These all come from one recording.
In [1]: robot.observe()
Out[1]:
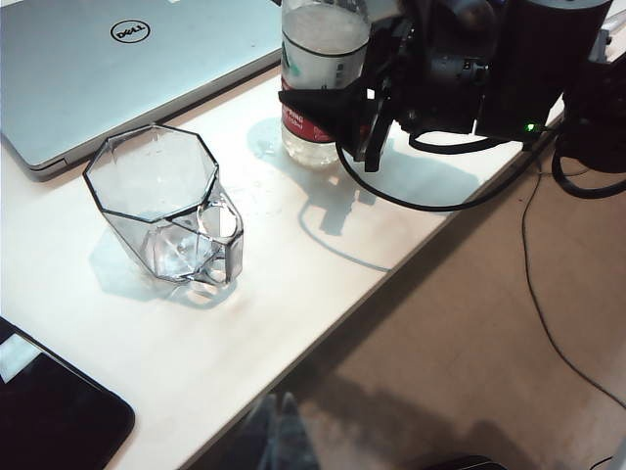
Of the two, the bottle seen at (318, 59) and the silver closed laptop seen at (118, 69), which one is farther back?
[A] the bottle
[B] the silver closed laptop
[B] the silver closed laptop

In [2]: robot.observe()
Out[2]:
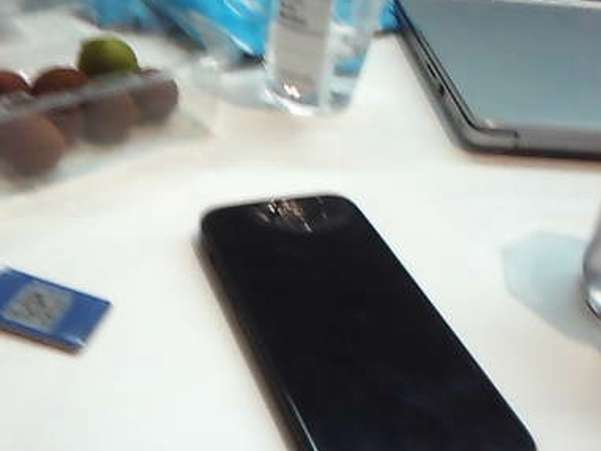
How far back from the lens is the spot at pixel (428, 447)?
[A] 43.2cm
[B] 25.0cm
[B] 25.0cm

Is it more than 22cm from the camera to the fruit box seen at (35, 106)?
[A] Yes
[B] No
[A] Yes

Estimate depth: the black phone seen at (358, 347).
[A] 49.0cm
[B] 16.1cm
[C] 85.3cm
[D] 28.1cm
[D] 28.1cm

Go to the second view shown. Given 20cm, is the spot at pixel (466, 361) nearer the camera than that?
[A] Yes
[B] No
[B] No

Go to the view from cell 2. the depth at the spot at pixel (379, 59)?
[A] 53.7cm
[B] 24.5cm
[A] 53.7cm

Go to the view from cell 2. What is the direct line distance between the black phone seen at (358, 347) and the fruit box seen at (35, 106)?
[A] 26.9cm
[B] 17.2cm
[B] 17.2cm

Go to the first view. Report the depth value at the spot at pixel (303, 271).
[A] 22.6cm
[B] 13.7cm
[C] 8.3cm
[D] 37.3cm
[D] 37.3cm

